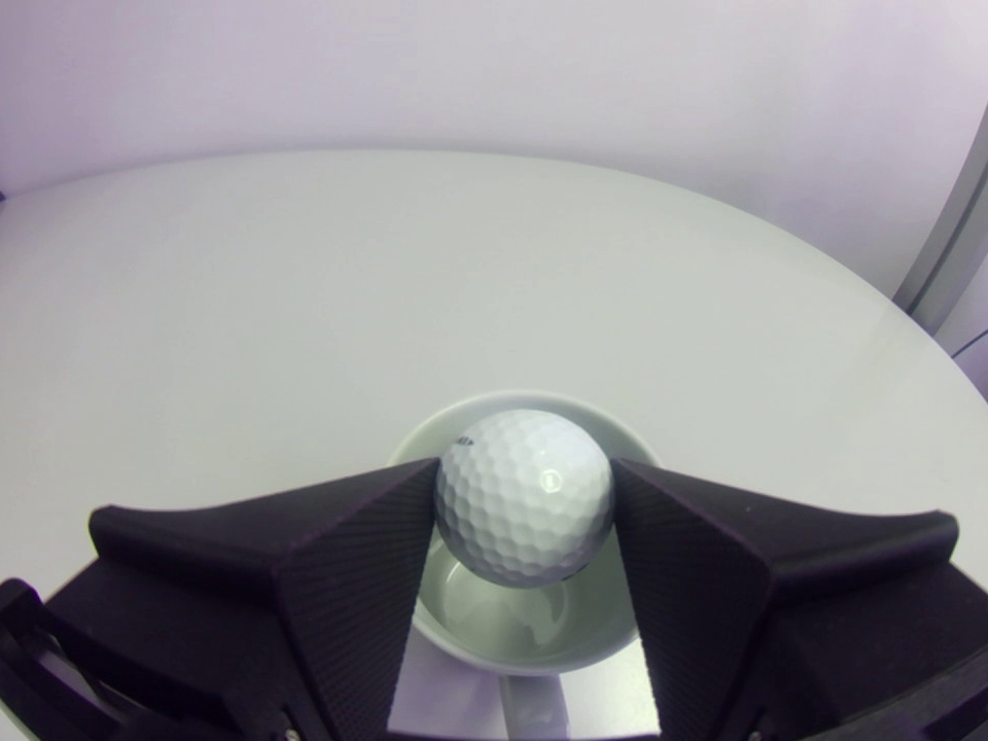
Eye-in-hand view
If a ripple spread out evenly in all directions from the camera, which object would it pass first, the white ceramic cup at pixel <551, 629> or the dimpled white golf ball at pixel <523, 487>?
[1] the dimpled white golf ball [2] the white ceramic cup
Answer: 1
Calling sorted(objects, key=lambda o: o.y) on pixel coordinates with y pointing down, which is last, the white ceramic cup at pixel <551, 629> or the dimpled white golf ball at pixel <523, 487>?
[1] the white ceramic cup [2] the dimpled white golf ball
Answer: 1
